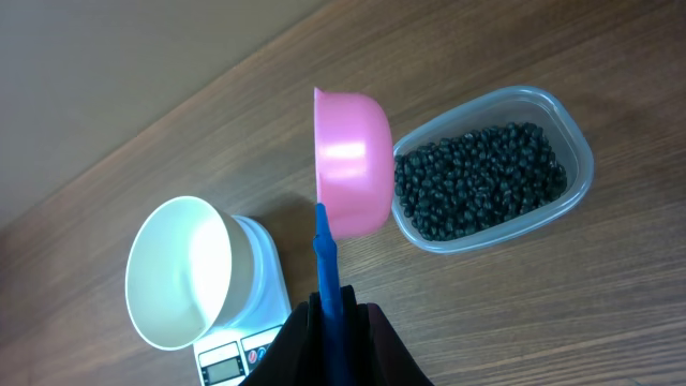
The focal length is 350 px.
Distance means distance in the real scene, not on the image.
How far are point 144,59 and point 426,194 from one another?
46.8 centimetres

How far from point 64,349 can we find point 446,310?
666mm

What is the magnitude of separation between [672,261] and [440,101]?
0.25 m

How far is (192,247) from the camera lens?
45.4 cm

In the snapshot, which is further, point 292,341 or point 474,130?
point 474,130

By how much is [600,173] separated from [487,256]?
0.13m

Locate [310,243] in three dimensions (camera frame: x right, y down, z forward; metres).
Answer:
(-0.036, 0.064, 0.434)

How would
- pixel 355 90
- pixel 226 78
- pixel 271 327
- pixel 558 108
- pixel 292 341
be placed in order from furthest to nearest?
pixel 226 78 > pixel 355 90 > pixel 271 327 > pixel 558 108 > pixel 292 341

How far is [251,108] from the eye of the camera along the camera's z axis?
1.738ft

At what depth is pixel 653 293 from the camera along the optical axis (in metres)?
0.28

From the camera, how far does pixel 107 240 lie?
24.34 inches

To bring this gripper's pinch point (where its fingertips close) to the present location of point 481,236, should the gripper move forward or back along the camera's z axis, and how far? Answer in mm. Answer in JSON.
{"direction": "forward", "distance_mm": 189}

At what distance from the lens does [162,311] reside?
0.42 metres

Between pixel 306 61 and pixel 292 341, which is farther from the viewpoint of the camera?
pixel 306 61

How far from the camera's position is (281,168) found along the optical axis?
1.571 feet

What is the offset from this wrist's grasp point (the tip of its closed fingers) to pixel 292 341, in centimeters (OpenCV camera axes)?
(-0.9, -0.5, -2.5)

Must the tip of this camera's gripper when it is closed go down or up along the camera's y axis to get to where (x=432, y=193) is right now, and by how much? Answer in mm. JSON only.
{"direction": "up", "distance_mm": 34}

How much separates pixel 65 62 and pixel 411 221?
1.722 feet

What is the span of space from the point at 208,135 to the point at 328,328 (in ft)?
1.75

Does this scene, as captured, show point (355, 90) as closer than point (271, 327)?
No

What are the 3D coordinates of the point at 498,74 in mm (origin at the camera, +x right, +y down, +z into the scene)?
(174, -128, 376)

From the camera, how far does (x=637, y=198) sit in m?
0.30

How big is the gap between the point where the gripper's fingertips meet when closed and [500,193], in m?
0.26

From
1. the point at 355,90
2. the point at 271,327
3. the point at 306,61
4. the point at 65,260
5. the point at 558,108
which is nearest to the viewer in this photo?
the point at 558,108

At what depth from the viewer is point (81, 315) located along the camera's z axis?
1.989 ft

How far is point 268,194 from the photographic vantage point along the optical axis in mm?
479

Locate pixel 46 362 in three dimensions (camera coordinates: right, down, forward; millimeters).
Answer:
(-528, 307, 621)
